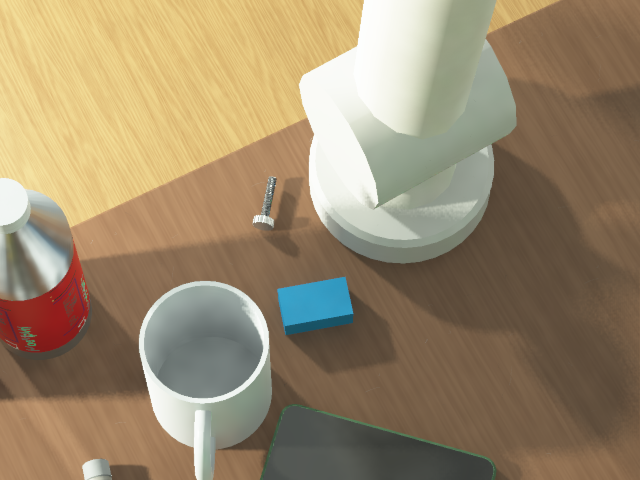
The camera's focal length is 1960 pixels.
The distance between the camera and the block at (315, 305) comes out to 1.29 m.
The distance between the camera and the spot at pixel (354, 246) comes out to 1.31 m.
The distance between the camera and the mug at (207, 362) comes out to 1.29 m.
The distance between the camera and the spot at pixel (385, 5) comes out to 1.05 m.
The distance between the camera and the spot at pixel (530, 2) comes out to 2.09 m.
